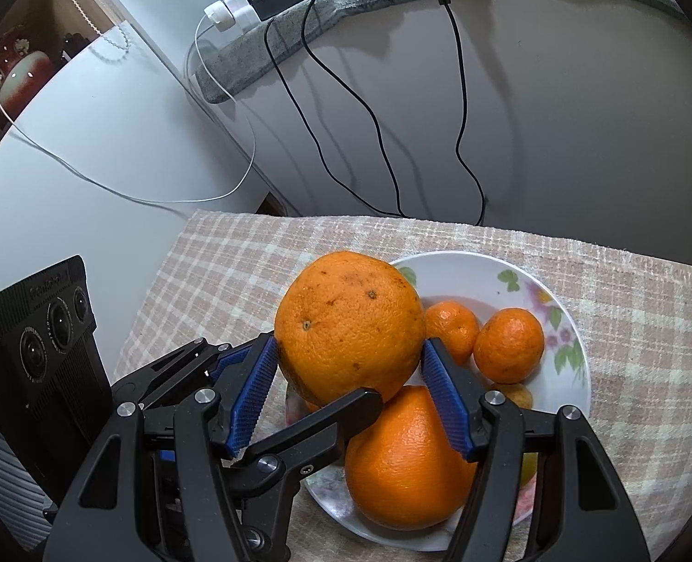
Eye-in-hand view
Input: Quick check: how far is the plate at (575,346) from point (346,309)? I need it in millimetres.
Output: approx 122 millimetres
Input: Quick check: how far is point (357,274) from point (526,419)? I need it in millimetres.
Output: approx 84 millimetres
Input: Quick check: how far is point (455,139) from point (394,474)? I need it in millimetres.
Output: approx 370 millimetres
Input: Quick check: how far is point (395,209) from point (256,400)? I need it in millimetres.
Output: approx 474 millimetres
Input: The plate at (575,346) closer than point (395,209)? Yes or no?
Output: yes
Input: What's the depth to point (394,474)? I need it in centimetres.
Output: About 9.4 centimetres.
